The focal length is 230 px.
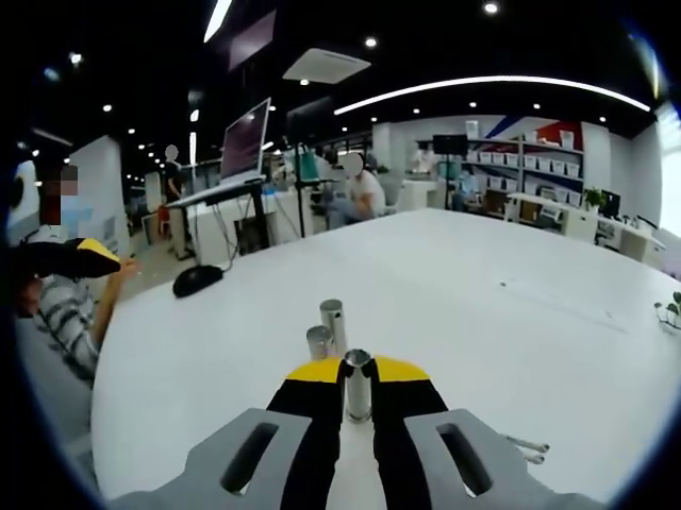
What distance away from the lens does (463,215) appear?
2.762 ft

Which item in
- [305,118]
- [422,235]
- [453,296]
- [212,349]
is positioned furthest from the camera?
[305,118]

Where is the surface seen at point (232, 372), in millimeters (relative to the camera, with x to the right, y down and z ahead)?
(-117, 112, 180)

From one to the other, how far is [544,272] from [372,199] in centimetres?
193.3

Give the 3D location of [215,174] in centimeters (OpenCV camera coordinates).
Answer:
(-303.9, -188.9, 413.1)

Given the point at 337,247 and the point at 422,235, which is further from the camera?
the point at 422,235

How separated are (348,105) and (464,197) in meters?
3.24

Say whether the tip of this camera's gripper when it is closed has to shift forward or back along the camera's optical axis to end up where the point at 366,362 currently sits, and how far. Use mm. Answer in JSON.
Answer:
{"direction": "back", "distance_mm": 21}

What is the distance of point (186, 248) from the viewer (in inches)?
112.50

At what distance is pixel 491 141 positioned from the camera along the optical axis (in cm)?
388.5

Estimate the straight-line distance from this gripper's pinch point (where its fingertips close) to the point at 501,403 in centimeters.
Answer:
13.6

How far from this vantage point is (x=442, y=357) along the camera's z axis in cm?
19.3

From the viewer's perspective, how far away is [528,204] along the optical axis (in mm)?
3349

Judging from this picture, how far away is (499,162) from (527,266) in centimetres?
500.2

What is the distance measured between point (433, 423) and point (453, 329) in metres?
0.20

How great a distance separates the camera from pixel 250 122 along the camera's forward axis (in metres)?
0.56

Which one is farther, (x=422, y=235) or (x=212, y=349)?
(x=422, y=235)

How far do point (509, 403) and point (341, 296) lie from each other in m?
0.25

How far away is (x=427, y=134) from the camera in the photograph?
495.4 centimetres

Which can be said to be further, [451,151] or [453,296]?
[451,151]

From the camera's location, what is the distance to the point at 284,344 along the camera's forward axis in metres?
0.22

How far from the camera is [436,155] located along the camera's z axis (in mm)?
3965

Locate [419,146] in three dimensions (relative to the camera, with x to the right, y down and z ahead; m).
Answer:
(1.740, -2.880, 5.050)

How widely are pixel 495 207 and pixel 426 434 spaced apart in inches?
208.96

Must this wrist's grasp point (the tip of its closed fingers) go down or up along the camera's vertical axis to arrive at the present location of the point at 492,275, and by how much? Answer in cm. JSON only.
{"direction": "up", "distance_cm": 3.2}

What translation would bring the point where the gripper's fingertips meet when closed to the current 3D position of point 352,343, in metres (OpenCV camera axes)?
(-0.003, 0.027, 0.099)

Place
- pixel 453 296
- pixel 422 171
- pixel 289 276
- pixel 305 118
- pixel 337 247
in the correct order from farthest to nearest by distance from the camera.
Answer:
1. pixel 422 171
2. pixel 305 118
3. pixel 337 247
4. pixel 289 276
5. pixel 453 296
